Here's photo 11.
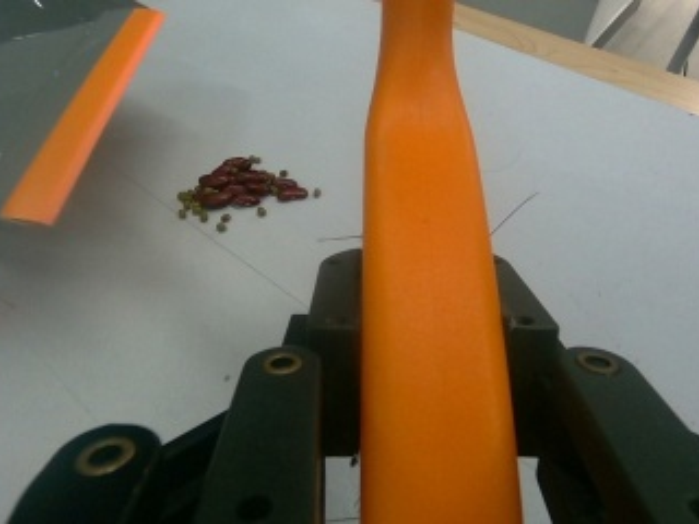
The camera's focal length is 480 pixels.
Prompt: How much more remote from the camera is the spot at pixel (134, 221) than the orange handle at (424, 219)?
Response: Approximately 17.0 cm.

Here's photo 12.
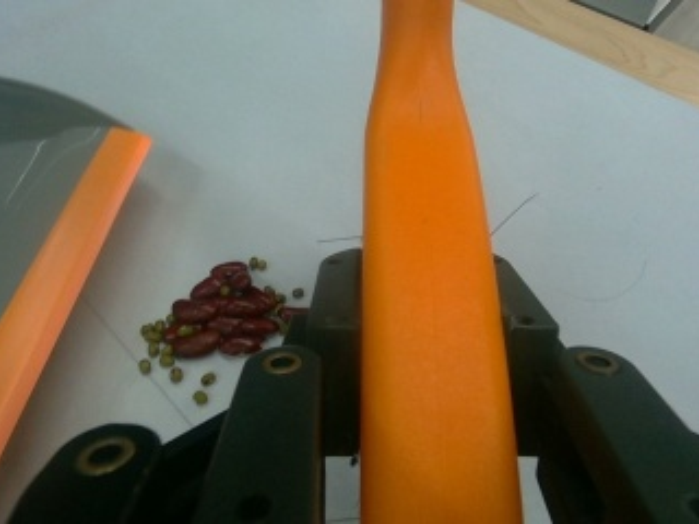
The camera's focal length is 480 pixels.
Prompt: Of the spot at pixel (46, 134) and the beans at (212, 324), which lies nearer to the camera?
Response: The beans at (212, 324).

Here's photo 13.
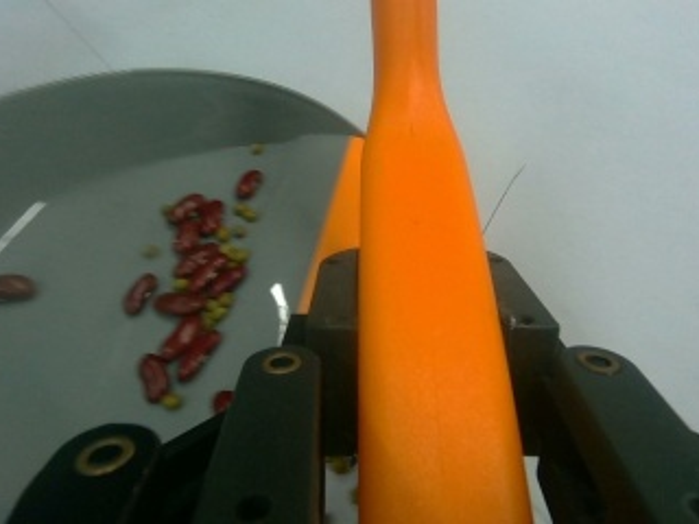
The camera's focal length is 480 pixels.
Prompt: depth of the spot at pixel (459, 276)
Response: Approximately 8.1 cm.

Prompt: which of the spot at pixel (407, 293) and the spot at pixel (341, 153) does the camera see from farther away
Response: The spot at pixel (341, 153).

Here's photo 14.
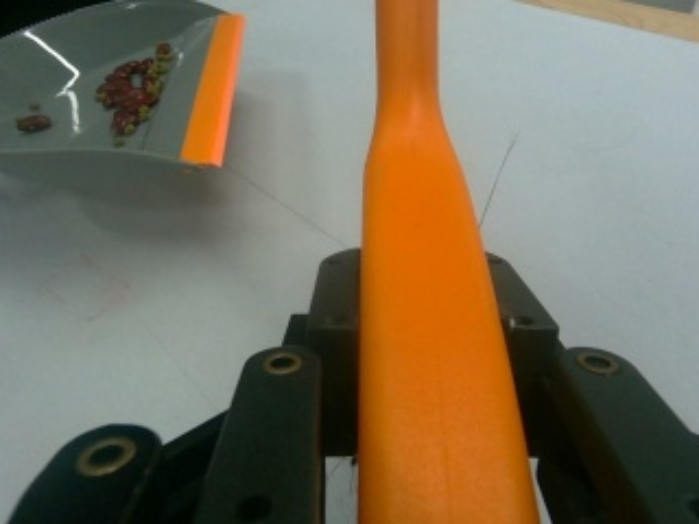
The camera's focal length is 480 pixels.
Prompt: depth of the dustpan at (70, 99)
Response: Approximately 29.7 cm.

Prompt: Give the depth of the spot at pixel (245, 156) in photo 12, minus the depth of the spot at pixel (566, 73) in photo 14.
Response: -8.1 cm.

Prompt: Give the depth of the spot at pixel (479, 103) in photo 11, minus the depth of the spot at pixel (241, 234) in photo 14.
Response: 8.8 cm.

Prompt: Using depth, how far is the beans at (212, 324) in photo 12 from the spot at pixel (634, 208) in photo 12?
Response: Approximately 19.6 cm.

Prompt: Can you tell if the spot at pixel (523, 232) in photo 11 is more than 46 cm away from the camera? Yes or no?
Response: No.

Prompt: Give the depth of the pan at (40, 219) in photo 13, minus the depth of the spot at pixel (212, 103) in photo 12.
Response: -7.5 cm.

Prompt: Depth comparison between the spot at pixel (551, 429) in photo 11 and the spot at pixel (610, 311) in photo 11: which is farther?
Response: The spot at pixel (610, 311) in photo 11.

